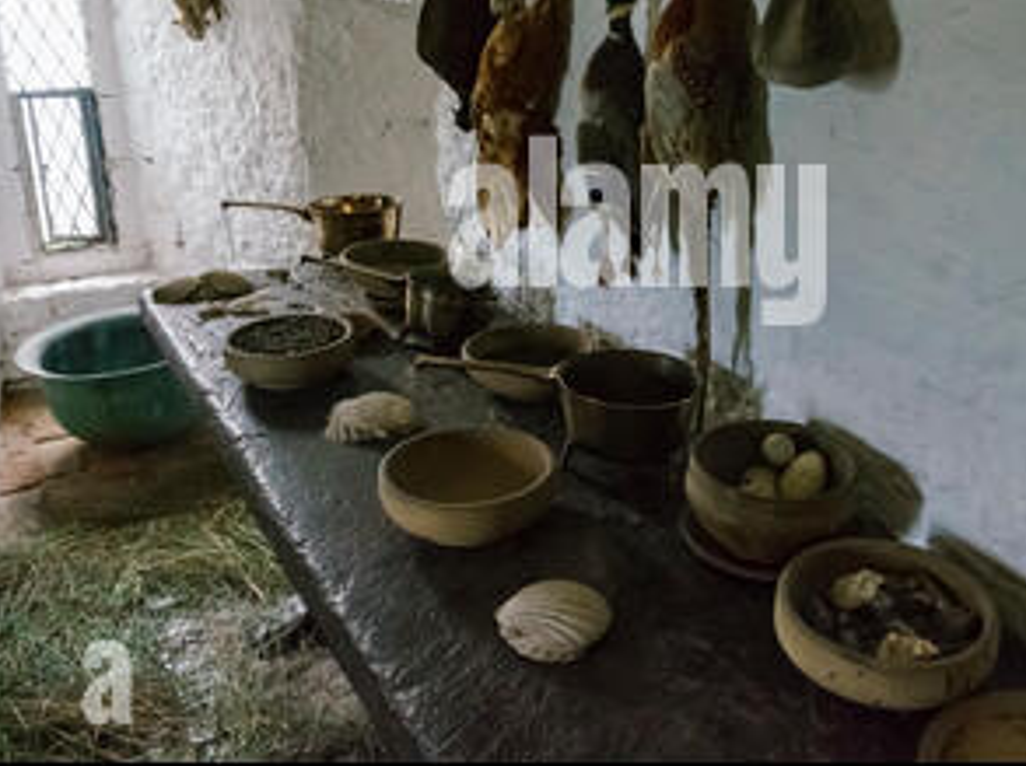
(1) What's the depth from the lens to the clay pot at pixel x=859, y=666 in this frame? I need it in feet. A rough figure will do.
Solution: 4 ft
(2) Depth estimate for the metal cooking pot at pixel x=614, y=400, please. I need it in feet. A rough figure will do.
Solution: 6 ft
